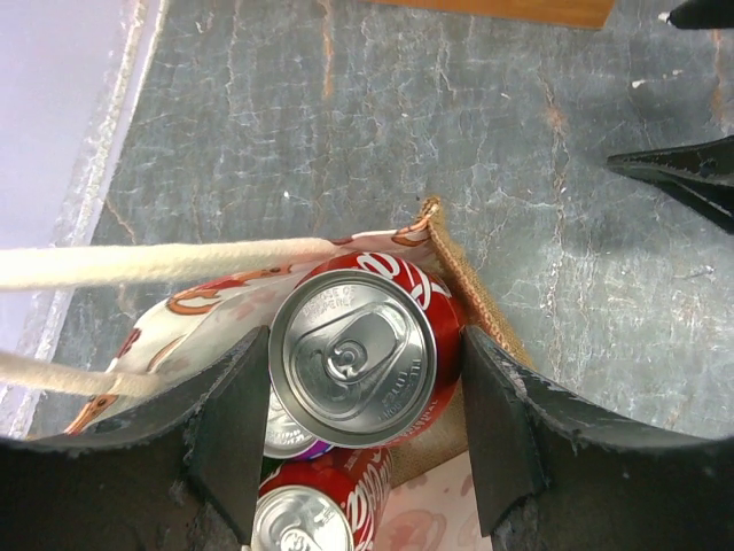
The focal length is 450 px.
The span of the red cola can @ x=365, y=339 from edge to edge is 6.1 centimeters.
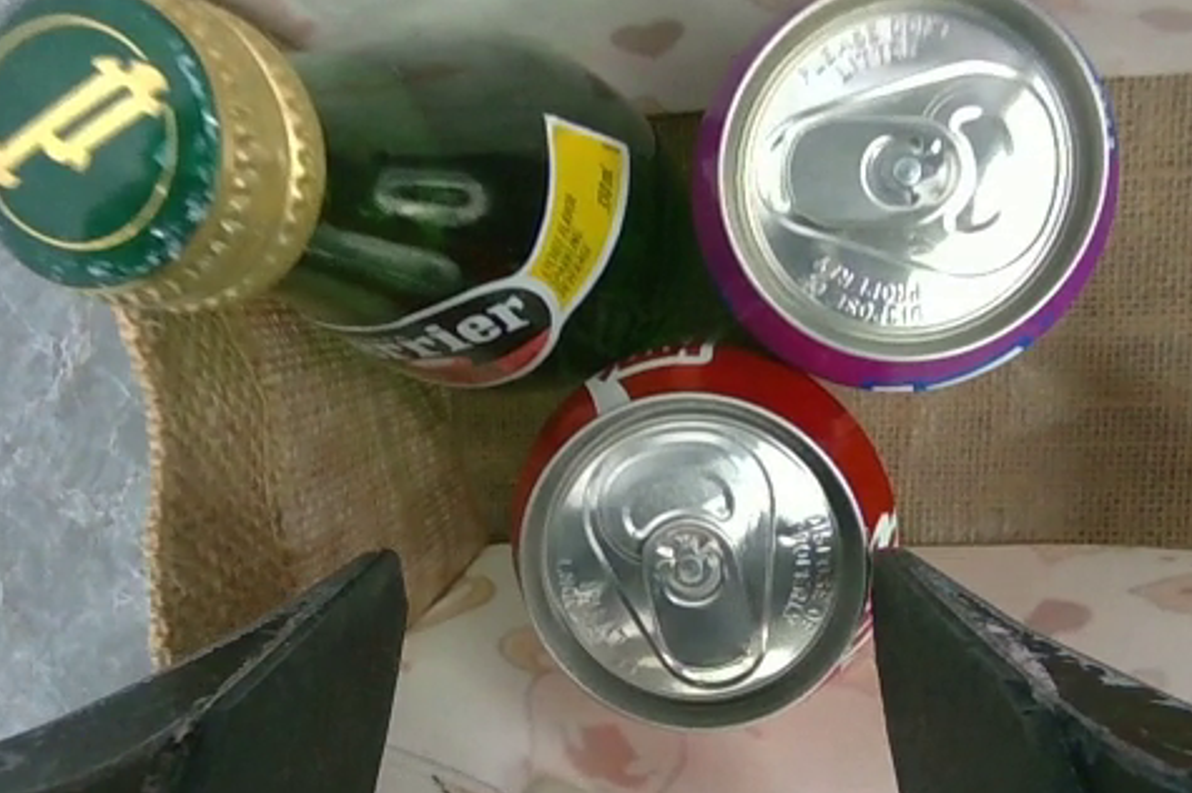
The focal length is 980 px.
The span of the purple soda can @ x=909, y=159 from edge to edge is 6.0 centimeters.
